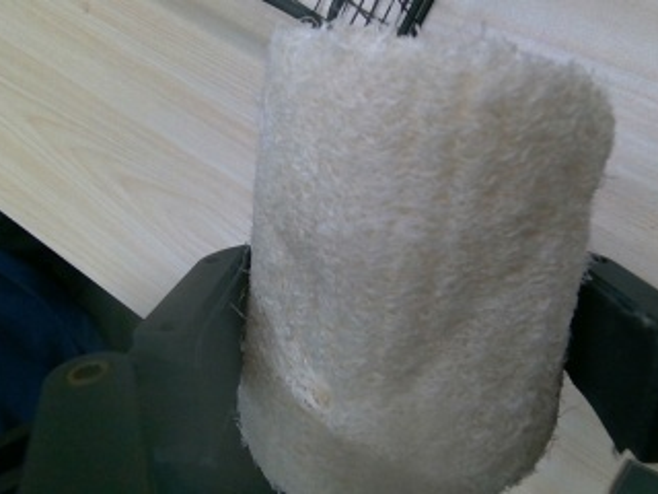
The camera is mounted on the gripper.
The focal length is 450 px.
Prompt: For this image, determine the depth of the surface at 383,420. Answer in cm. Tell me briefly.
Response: The z-distance from the camera to the surface at 383,420 is 6.9 cm.

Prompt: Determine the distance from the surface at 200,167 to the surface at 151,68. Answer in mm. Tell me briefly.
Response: The Euclidean distance from the surface at 200,167 to the surface at 151,68 measures 61 mm.

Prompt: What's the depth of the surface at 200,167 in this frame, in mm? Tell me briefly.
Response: Along the camera's viewing axis, the surface at 200,167 is 248 mm out.

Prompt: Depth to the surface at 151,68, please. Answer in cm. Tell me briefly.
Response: The camera is separated from the surface at 151,68 by 25.1 cm.

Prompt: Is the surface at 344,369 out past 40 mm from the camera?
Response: Yes.

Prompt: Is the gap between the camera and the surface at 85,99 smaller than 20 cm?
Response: No.

